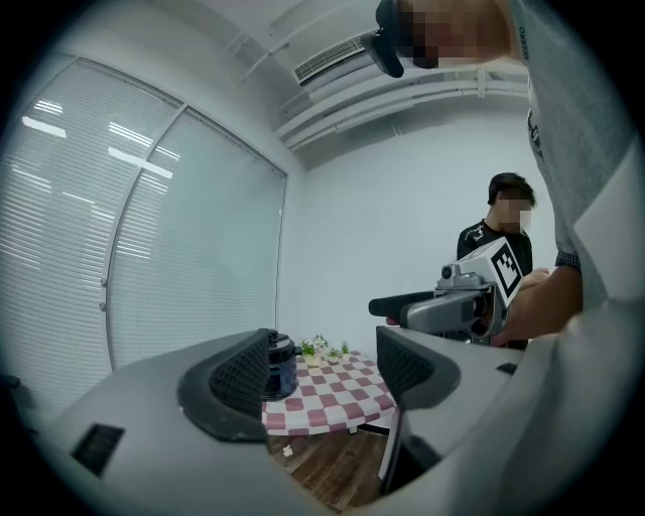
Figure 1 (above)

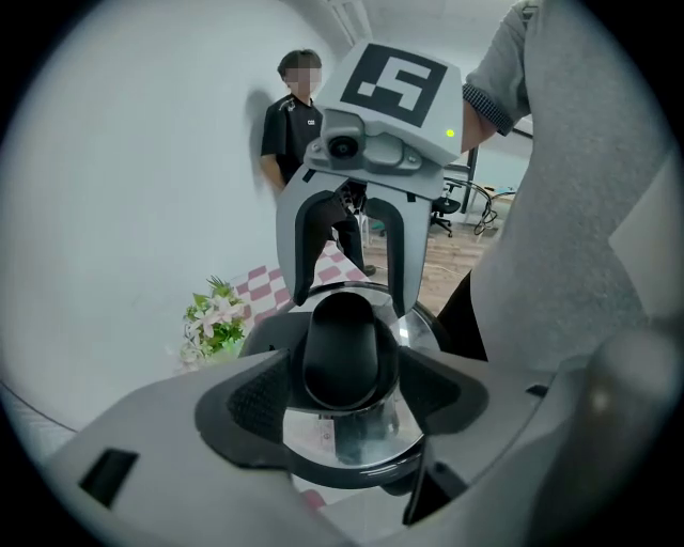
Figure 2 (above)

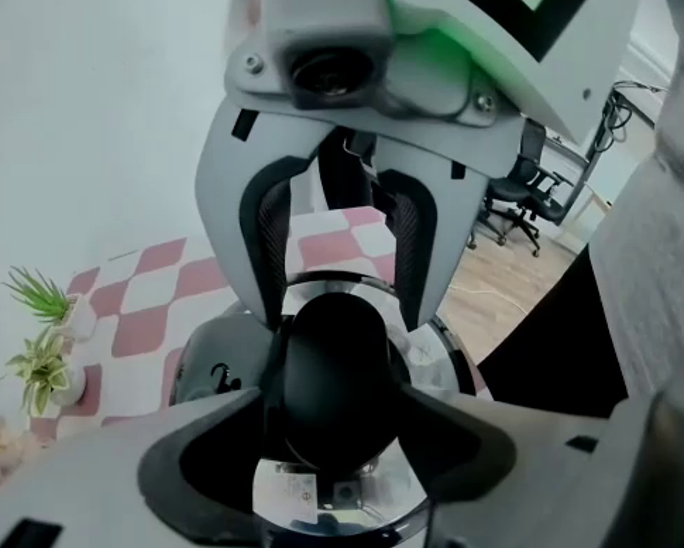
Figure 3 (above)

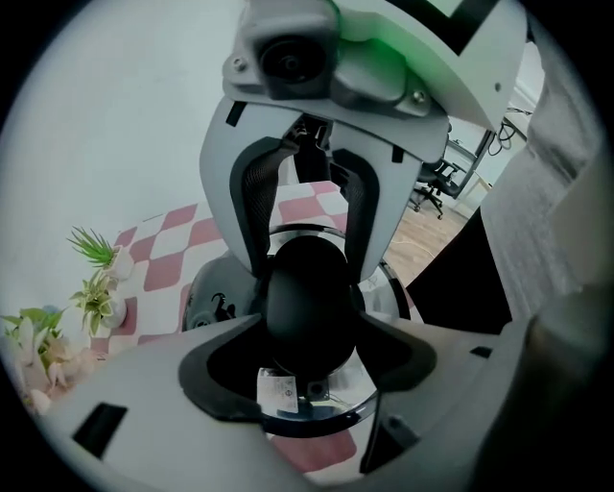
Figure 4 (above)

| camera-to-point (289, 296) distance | 101 millimeters |
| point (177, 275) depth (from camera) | 174 millimeters |
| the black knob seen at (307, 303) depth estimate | 99 millimeters |
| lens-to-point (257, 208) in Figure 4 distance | 85 millimeters |
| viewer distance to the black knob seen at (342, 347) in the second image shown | 110 millimeters |
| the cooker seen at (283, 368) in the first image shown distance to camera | 483 millimeters |
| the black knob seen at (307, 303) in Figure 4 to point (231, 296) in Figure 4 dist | 73 millimeters |
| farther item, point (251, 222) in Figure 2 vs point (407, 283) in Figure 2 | point (251, 222) in Figure 2 |
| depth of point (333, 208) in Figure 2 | 138 millimeters |
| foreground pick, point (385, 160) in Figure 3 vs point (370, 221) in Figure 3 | point (385, 160) in Figure 3 |
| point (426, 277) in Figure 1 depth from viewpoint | 880 millimeters |
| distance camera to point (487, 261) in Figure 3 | 1455 millimeters |
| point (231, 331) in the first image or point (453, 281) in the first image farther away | point (231, 331) in the first image |
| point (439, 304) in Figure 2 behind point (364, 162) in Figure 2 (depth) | 1163 millimeters |
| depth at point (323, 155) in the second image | 112 millimeters |
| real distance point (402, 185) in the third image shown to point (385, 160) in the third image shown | 14 millimeters |
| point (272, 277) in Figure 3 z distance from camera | 110 millimeters |
